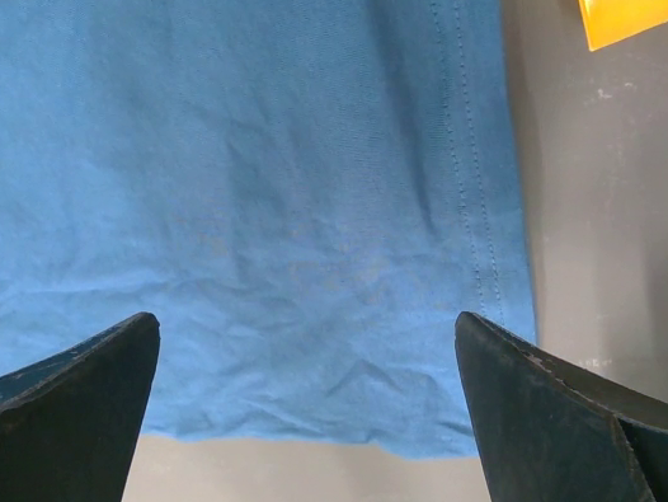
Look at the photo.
From where the camera stands, is the surface at (38, 444) or the surface at (167, 207) closer?
the surface at (38, 444)
Is the surface at (450, 153) more distant from the camera than 3.6 inches? Answer yes or no.
yes
Tell me by how much the surface at (141, 272) is farther from the camera than the surface at (625, 240). No need to be exact.
2 inches
What's the camera depth reading for the surface at (569, 73)? No need to be exact.
5 inches
From the camera, how far is the surface at (225, 370)? No need to be exact.
9 inches
how far between the surface at (38, 444) and the surface at (569, 73)
No need to be exact.
6 inches
